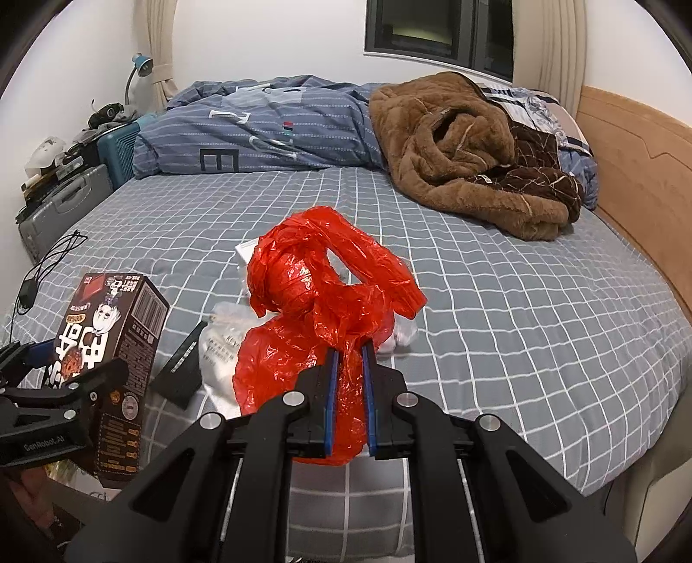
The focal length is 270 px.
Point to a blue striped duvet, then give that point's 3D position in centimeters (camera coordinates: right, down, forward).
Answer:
[260, 130], at (-29.0, -47.8, 70.7)

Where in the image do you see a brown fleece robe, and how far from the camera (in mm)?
(454, 151), 603 mm

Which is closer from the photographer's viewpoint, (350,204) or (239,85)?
(350,204)

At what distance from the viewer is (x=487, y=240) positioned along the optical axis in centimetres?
50.2

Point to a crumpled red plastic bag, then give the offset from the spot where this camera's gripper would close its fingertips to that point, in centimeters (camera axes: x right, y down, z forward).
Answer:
[315,295], offset (-1.8, -3.1, -0.5)

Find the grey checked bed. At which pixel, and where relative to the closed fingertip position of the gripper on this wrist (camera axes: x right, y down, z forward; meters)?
(497, 303), offset (0.217, -0.005, 0.229)

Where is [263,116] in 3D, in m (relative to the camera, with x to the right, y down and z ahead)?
(-0.290, -0.540, 0.711)

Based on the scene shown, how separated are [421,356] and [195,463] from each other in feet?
0.894

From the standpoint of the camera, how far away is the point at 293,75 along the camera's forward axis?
0.892 metres

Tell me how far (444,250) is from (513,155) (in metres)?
0.495

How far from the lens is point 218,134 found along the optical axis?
0.697 m

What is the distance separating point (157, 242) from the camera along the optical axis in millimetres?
432

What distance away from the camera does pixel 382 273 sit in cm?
12.1

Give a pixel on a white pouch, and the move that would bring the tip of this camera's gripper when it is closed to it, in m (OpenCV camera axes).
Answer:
(221, 347), offset (-0.122, 0.023, 0.092)

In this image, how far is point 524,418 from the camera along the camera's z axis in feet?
0.728

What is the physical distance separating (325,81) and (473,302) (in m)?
1.024

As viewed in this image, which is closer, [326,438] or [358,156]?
[326,438]

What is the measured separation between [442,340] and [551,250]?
42.5 cm

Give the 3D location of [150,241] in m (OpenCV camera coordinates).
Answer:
(-0.417, -0.084, 0.431)

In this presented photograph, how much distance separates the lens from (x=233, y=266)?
39.0cm

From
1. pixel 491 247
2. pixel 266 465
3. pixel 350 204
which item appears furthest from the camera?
pixel 350 204

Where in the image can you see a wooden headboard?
(635,173)

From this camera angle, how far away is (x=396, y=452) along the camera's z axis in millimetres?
61
